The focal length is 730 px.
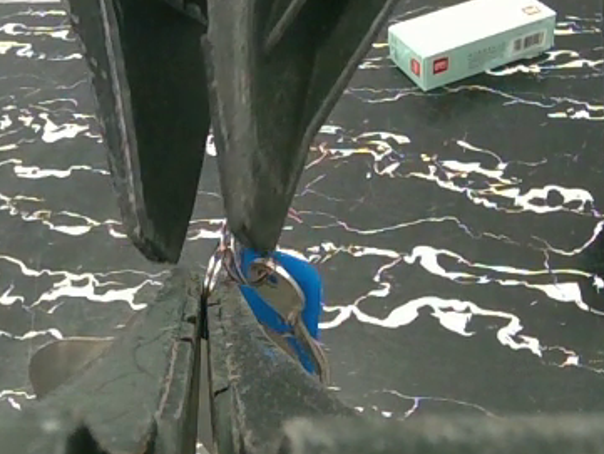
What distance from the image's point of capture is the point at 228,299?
0.408 feet

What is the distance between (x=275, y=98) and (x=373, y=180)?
37.0cm

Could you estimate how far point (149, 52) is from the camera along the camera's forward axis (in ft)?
0.47

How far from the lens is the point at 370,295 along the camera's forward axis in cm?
42.4

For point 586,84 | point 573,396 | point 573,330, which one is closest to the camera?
point 573,396

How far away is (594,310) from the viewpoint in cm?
40.2

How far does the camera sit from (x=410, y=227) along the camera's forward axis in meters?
0.46

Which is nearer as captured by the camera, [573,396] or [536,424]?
[536,424]

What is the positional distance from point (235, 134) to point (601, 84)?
490 millimetres

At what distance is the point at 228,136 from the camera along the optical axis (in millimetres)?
126

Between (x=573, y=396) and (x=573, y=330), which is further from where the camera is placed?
(x=573, y=330)

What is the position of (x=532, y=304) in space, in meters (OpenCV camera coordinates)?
(0.123, 0.041, 0.410)

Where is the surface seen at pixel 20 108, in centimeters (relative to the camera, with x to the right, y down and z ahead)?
(-25.4, -10.7, 62.5)

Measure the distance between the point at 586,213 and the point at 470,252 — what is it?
0.249 ft

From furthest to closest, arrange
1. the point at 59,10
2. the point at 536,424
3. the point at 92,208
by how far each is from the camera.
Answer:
the point at 59,10 → the point at 92,208 → the point at 536,424

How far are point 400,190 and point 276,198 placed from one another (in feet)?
1.20

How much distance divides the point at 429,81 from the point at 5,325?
35.4 centimetres

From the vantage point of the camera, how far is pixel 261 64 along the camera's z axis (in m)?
0.13

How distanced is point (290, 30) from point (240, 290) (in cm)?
5.1

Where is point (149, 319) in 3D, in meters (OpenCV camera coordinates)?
(-0.024, 0.015, 0.113)

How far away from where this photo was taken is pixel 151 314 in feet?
0.38

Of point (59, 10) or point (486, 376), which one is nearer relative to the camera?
point (486, 376)

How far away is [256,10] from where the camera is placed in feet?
0.41
